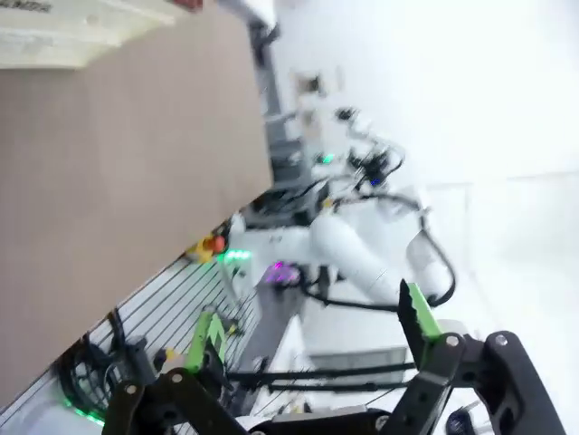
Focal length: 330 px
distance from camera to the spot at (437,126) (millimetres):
3820
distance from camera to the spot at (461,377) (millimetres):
95
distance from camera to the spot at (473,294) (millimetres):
3757
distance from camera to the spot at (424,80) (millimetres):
3641
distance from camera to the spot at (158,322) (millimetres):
686
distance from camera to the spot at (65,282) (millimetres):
324
